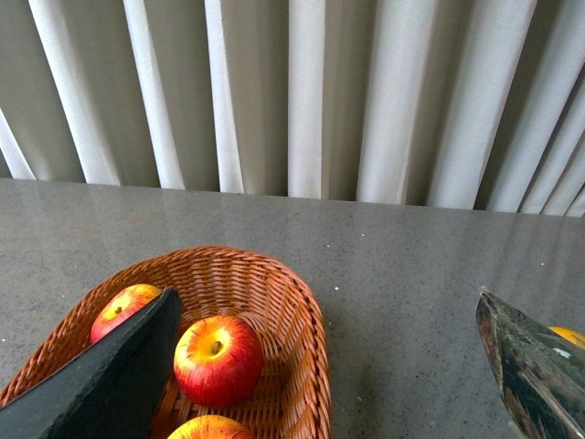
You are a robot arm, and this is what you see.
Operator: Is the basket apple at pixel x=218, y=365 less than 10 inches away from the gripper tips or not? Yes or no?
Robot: yes
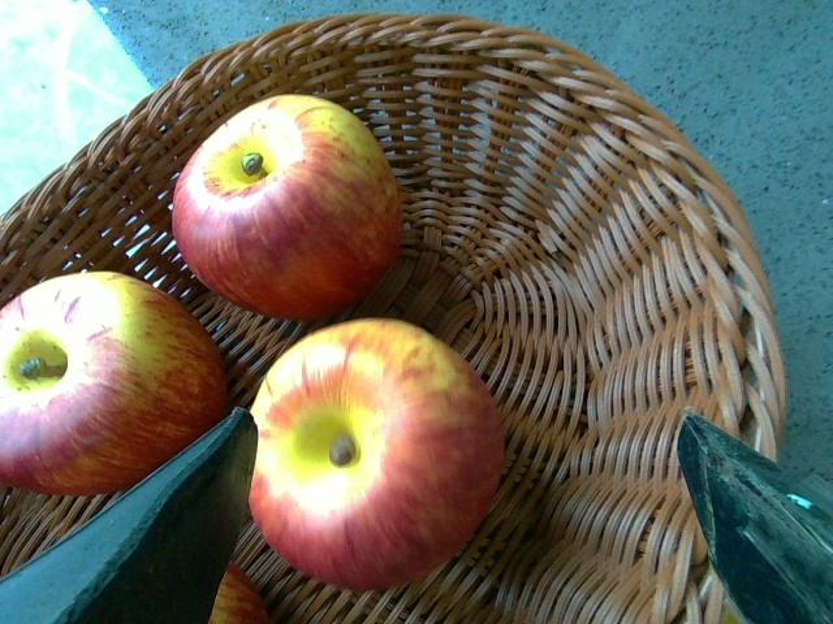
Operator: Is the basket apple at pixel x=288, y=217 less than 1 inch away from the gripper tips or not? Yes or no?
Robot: no
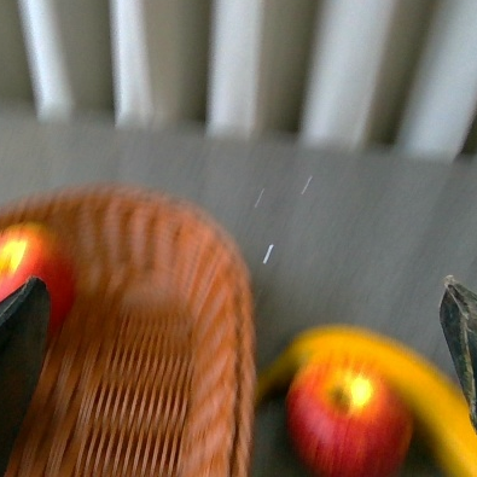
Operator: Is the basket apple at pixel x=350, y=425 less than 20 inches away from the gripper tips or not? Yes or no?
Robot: yes
